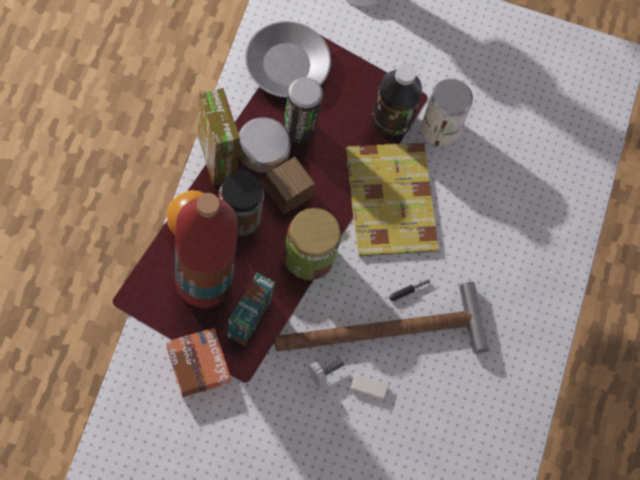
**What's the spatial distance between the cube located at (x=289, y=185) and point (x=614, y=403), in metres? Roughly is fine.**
1.1

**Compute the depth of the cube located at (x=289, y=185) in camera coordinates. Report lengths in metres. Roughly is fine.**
2.4

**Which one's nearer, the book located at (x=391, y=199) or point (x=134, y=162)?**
book located at (x=391, y=199)

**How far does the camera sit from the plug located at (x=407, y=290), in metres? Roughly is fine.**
2.4

